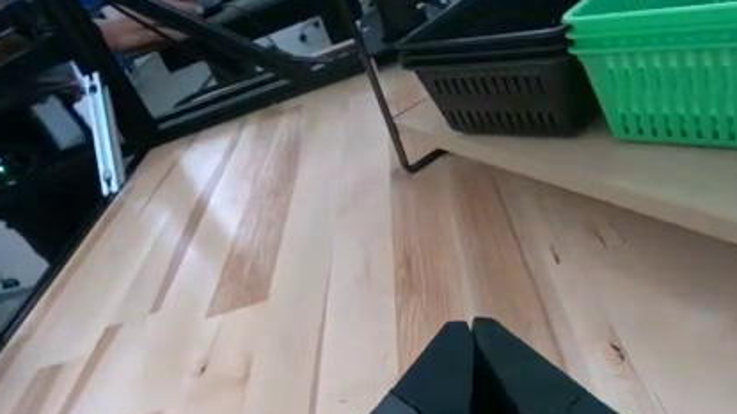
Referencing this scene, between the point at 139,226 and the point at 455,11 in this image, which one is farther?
the point at 139,226

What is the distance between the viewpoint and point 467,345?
0.292ft

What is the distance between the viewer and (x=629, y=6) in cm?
30.6

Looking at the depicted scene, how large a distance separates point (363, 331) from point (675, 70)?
19.7cm

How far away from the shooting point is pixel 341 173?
1.591ft

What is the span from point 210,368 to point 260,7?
3.050 ft

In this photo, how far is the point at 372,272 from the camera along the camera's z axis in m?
0.348

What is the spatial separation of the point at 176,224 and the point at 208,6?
0.773 m

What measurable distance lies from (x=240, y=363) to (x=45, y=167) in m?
0.620

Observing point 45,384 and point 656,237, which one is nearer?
point 656,237

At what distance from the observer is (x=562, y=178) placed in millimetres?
308

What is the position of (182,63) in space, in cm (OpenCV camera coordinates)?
(-34.4, -26.5, 111.5)

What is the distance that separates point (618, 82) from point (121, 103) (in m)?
0.663

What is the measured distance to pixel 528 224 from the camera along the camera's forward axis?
1.094ft

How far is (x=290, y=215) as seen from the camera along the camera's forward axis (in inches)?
17.78

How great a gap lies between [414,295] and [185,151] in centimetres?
46.9

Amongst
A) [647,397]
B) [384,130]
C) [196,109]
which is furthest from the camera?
[196,109]

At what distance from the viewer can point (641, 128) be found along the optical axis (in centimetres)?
28.2

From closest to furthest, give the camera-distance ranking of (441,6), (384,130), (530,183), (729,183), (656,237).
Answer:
(729,183) < (656,237) < (530,183) < (384,130) < (441,6)

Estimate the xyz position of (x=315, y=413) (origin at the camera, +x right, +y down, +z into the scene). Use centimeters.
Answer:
(-2.5, 9.8, 26.9)

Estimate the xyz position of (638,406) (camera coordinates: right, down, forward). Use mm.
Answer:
(105, 77, 210)

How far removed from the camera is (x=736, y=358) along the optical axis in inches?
8.31

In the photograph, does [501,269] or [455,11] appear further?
[455,11]
